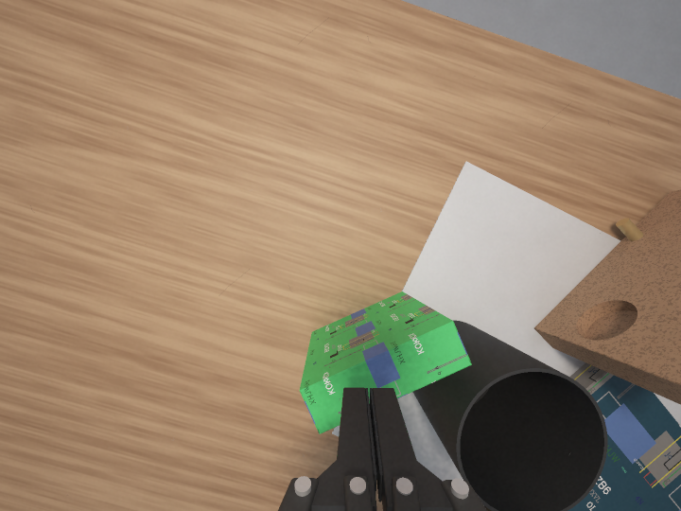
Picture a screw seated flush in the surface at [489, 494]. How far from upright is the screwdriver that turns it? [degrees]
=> 89°
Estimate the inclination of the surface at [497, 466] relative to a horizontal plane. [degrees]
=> 90°
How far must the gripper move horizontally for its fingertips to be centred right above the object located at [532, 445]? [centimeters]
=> 10 centimeters
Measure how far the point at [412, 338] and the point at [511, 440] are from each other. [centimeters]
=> 14 centimeters
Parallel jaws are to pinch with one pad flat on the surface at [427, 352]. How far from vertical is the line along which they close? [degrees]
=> 0°
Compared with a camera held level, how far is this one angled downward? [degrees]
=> 88°
